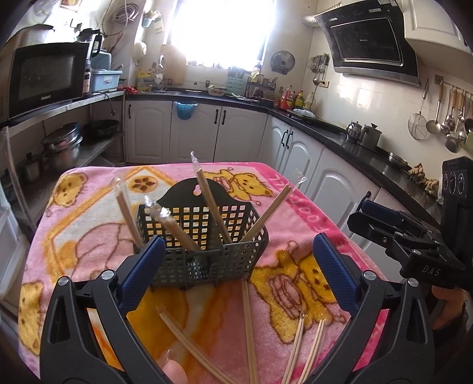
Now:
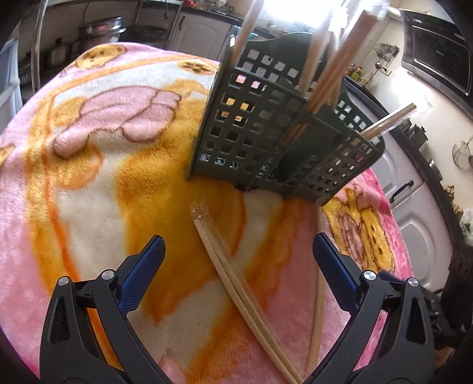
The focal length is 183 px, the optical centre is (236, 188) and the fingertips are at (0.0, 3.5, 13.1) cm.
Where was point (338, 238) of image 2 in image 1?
[268, 297]
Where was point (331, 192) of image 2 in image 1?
[249, 271]
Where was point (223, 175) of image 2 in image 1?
[171, 285]
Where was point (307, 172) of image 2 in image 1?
[216, 271]
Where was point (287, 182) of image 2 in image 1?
[210, 278]
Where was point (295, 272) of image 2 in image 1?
[228, 330]
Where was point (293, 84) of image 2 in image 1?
[191, 216]
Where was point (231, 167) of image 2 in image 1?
[171, 281]
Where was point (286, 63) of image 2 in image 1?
[178, 207]
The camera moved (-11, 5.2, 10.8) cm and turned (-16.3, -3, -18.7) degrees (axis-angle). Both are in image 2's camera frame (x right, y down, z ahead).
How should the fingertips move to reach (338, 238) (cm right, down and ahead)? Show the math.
Same point in image 1: (268, 297)
Lens distortion: too large to triangulate
Depth ≈ 20.0 cm
Right of the camera ≈ 13.1 cm
Down from the camera ≈ 6.4 cm
From the fingertips = (right, down, depth) - fingertips = (13.1, 6.4, 20.0) - (0.0, 3.5, 13.1) = (13.1, 2.9, 6.9) cm
Between the fingers? no
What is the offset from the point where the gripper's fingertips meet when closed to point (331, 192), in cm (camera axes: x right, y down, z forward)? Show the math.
Same point in image 1: (249, 271)
Lens distortion: too large to triangulate
Depth ≈ 20.1 cm
Right of the camera ≈ 11.7 cm
Down from the camera ≈ 0.4 cm
From the fingertips = (right, down, depth) - fingertips = (11.7, 0.4, 20.1) - (0.0, 3.5, 13.1) = (11.7, -3.1, 7.0) cm
Between the fingers? no
